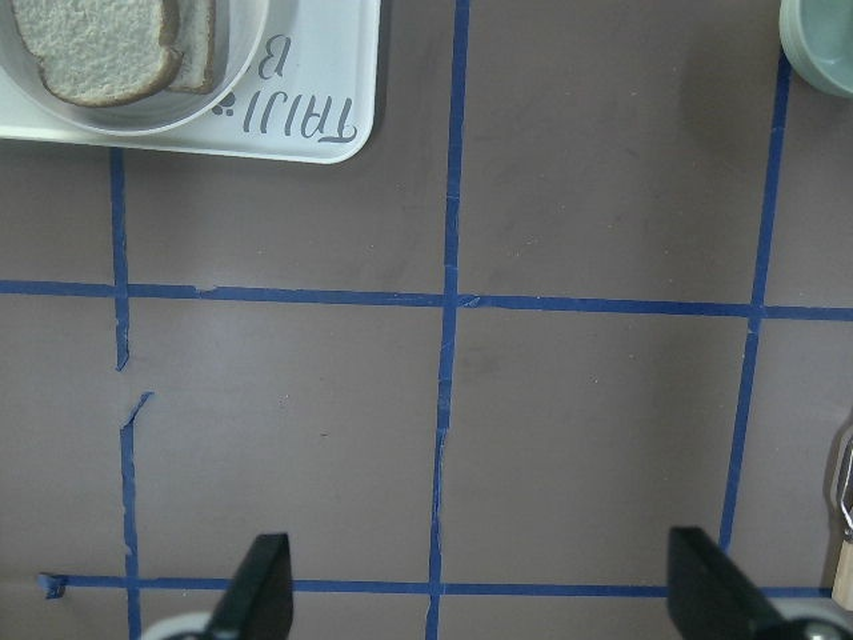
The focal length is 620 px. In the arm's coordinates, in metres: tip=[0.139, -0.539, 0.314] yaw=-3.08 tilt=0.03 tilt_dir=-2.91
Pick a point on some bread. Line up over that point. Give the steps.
Bread: pixel (104, 52)
Where the gripper would land: (432, 352)
Offset right in the picture ≈ -0.210 m
Offset up in the picture ≈ 0.209 m
Picture right, in the arm's axes = (cos(yaw), sin(yaw)) = (cos(-3.08), sin(-3.08)) = (-0.998, -0.062)
Picture up, in the arm's axes = (-sin(yaw), cos(yaw)) = (0.062, -0.998)
Move = offset right × picture right + offset up × picture up = -0.210 × (-0.998, -0.062) + 0.209 × (0.062, -0.998) = (0.223, -0.196) m
Goal = tip + move = (0.139, -0.539) + (0.223, -0.196) = (0.362, -0.735) m
Length of the move = √(0.223² + (-0.196)²) = 0.297 m
Lined up before moving (within 0.02 m)? 0.297 ≥ 0.02, so no
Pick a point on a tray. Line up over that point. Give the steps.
Tray: pixel (300, 107)
Where the gripper would land: (432, 352)
Offset right in the picture ≈ -0.090 m
Offset up in the picture ≈ 0.181 m
Picture right, in the arm's axes = (cos(yaw), sin(yaw)) = (cos(-3.08), sin(-3.08)) = (-0.998, -0.062)
Picture up, in the arm's axes = (-sin(yaw), cos(yaw)) = (0.062, -0.998)
Move = offset right × picture right + offset up × picture up = -0.090 × (-0.998, -0.062) + 0.181 × (0.062, -0.998) = (0.101, -0.175) m
Goal = tip + move = (0.139, -0.539) + (0.101, -0.175) = (0.240, -0.714) m
Length of the move = √(0.101² + (-0.175)²) = 0.202 m
Lined up before moving (within 0.02 m)? 0.202 ≥ 0.02, so no
